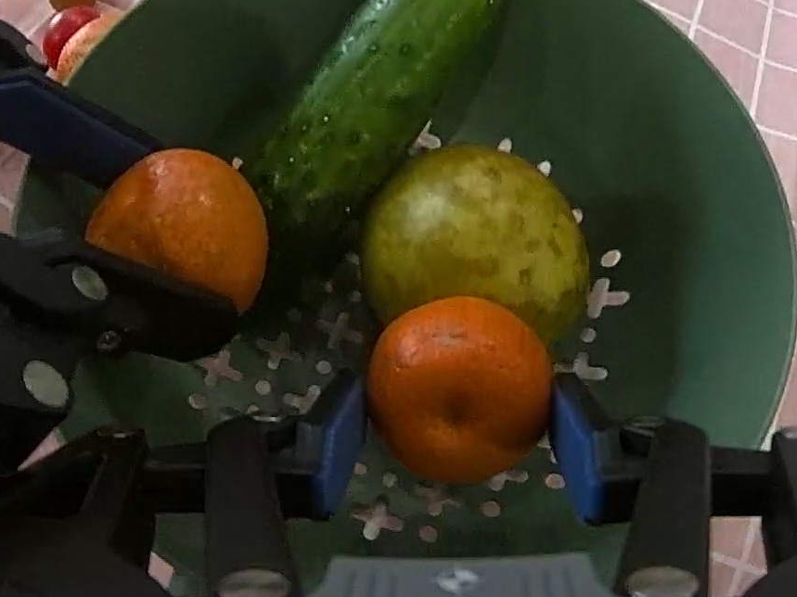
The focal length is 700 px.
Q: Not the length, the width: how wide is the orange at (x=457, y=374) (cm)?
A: 3.7 centimeters
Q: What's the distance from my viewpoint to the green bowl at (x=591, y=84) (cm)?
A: 21.9 centimeters
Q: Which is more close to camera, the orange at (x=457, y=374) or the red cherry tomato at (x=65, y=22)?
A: the orange
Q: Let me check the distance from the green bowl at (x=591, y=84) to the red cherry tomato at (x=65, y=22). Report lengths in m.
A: 0.205 meters
